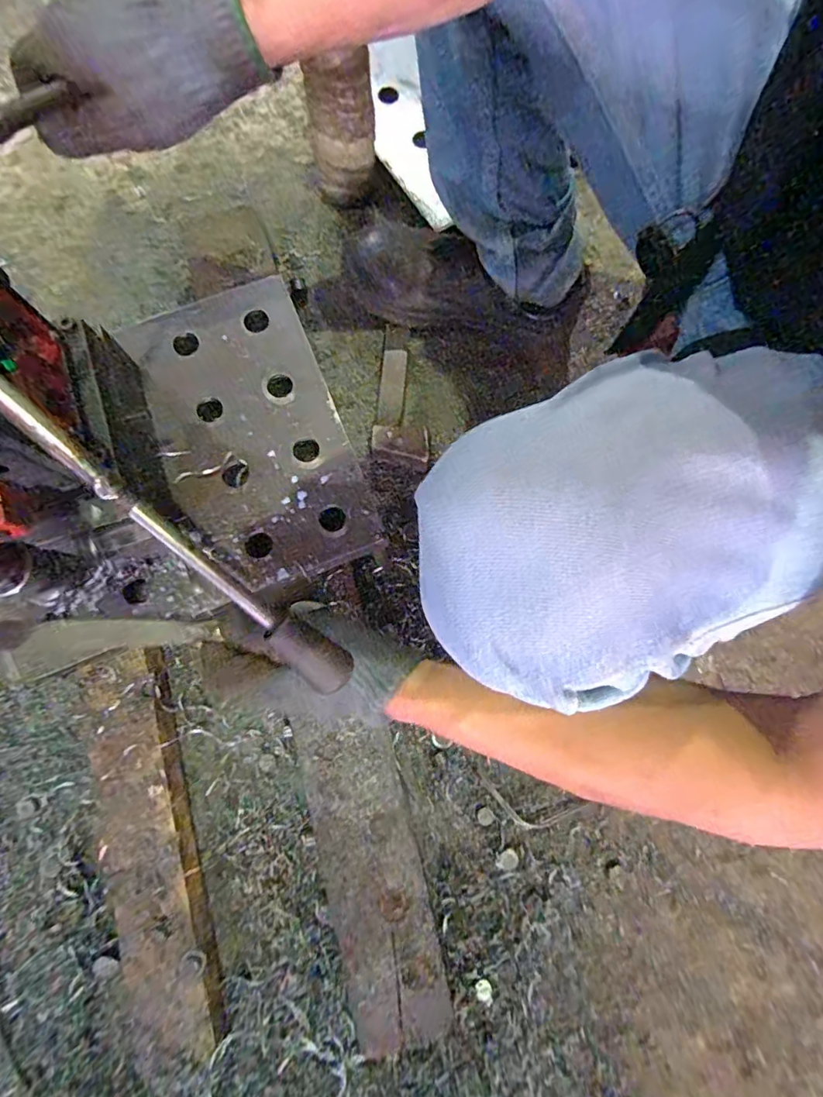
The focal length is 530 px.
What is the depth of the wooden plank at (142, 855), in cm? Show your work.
Edges: (113, 655), (187, 1060)
Real span ≈ 40.5 cm
Span in pixels = √((187 − 113)² + (1060 − 655)²) = 412 px
Depth = focal length × real span / span in pixels = 530 × 40.5 / 412 = 52.1 cm
